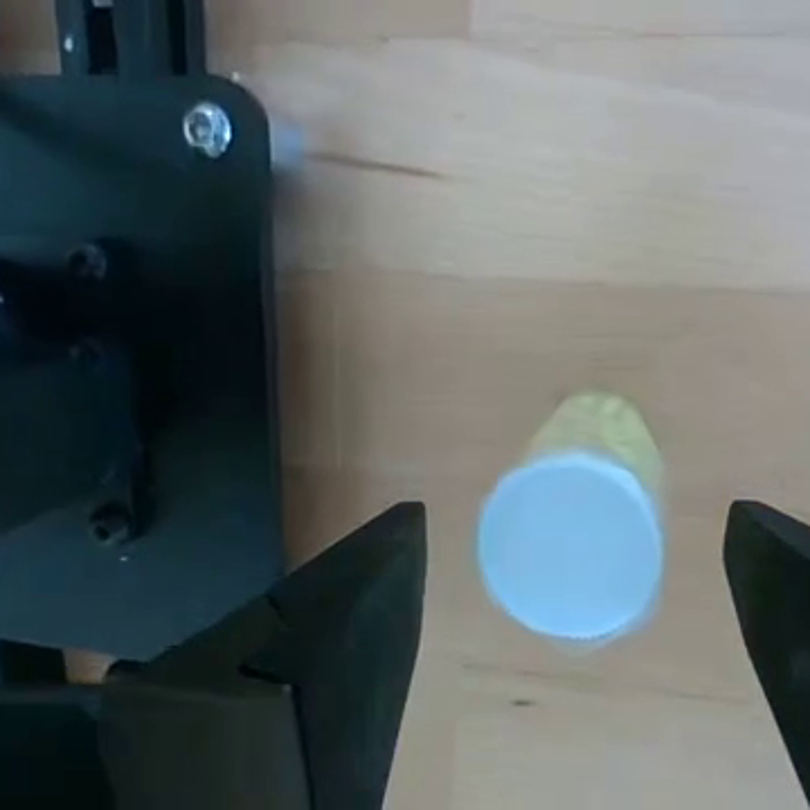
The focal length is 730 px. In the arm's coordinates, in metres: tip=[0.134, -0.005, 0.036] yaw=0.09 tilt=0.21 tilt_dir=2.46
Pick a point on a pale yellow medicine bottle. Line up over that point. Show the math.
Pale yellow medicine bottle: at (568, 538)
Spot straight below the gripper: (571, 538)
Gap right in the image: about 0.000 m
Gap up in the image: about 0.004 m
Image right, in the arm's axes = (cos(yaw), sin(yaw)) = (cos(0.09), sin(0.09)) = (0.996, 0.090)
Image up, in the arm's axes = (-sin(yaw), cos(yaw)) = (-0.090, 0.996)
Move = gap right * image right + gap up * image up = 0.000 * (0.996, 0.090) + 0.004 * (-0.090, 0.996) = (0.000, 0.004) m
Goal = tip + move = (0.134, -0.005) + (0.000, 0.004) = (0.134, -0.001) m
Length of the move = sqrt(0.000^2 + 0.004^2) = 0.004 m
Lined up to begin with (within 0.02 m)? 0.004 < 0.02, so yes
